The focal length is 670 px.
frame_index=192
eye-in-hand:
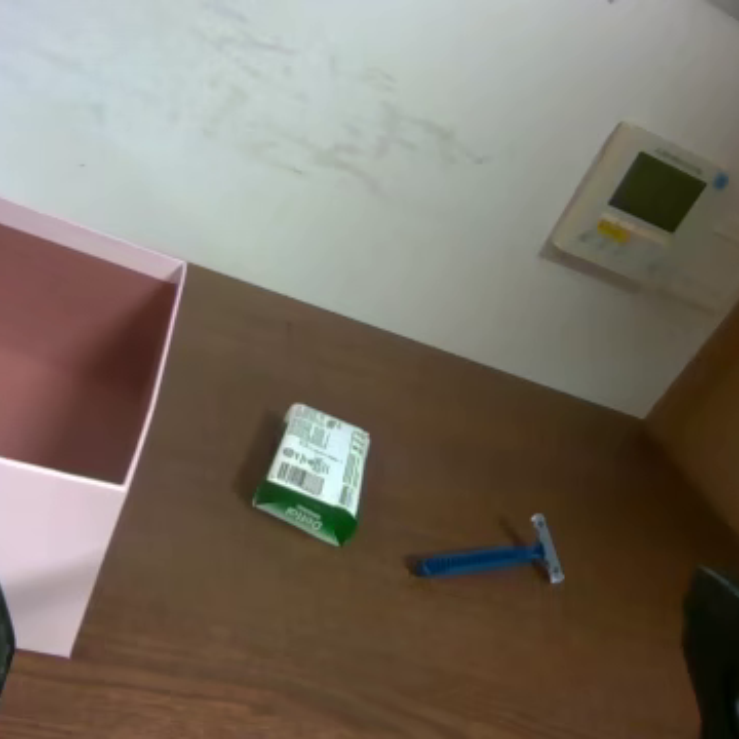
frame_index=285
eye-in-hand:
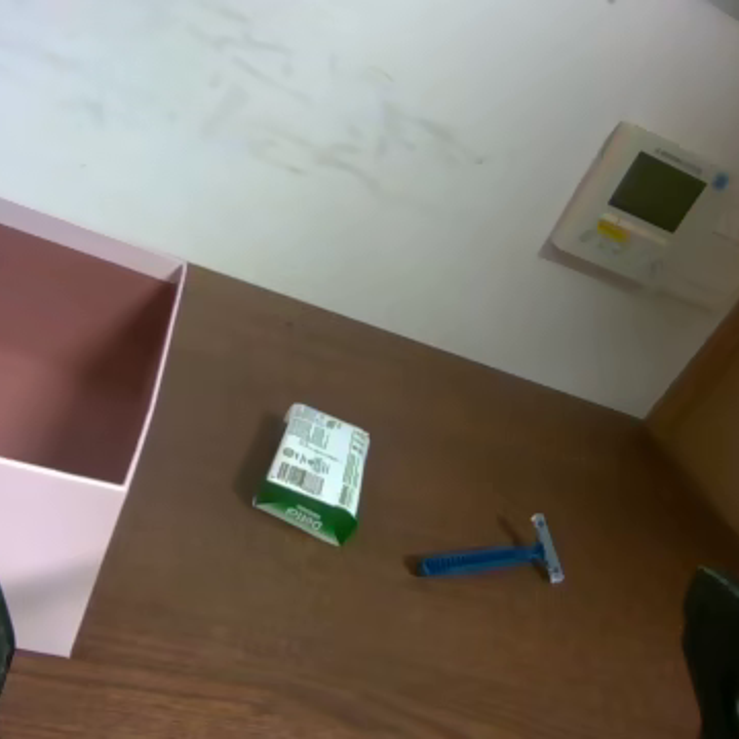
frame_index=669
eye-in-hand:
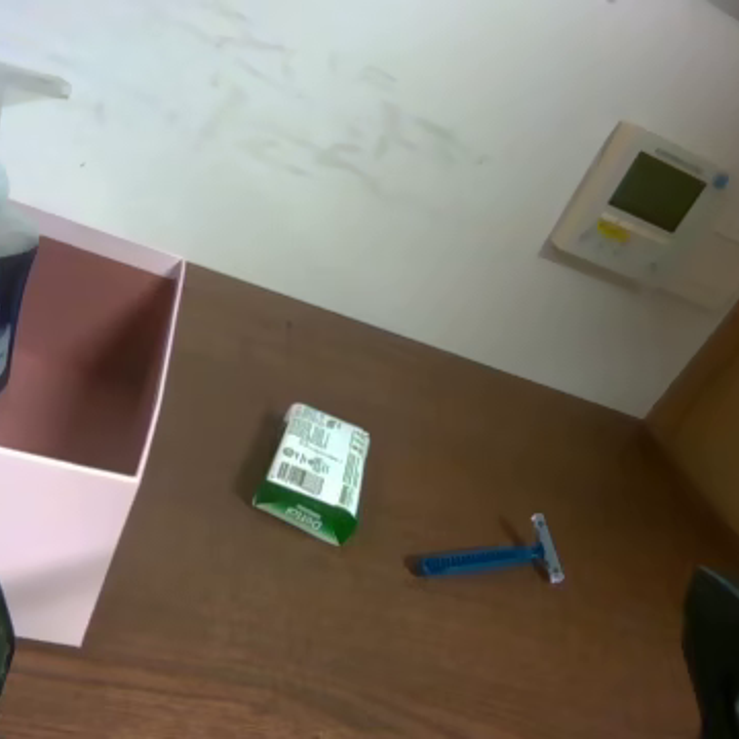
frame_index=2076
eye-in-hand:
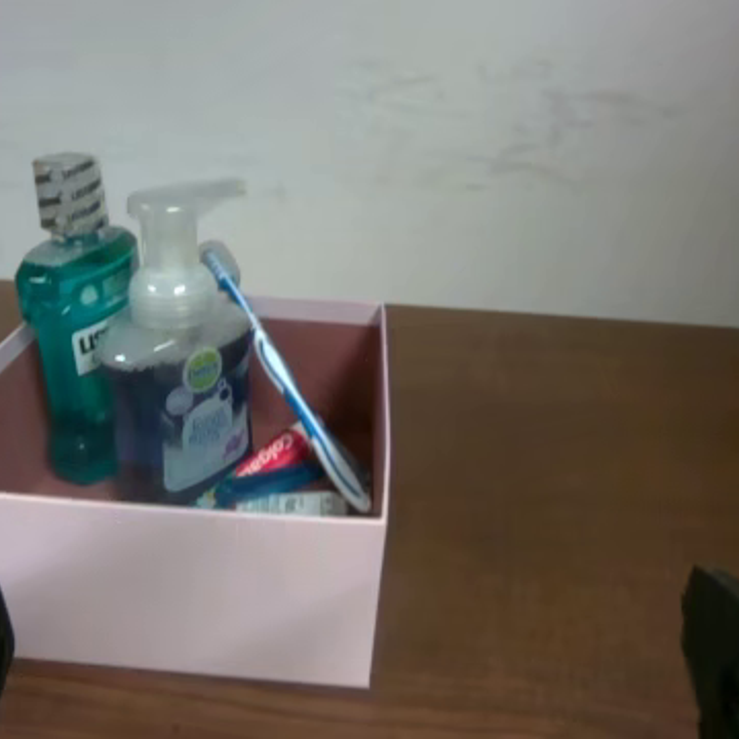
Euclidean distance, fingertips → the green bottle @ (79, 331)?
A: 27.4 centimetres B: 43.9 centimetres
A: 27.4 centimetres

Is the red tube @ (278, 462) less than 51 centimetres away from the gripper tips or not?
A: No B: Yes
B: Yes

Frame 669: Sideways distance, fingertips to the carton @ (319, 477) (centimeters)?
Left 0.7 centimetres.

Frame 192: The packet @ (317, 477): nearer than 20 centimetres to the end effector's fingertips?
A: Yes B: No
B: No

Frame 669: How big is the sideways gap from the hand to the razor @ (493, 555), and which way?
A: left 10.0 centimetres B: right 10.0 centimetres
B: right 10.0 centimetres

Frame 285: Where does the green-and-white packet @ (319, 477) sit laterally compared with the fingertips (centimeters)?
Left 0.7 centimetres.

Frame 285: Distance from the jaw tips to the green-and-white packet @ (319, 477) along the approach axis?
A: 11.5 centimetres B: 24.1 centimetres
B: 24.1 centimetres

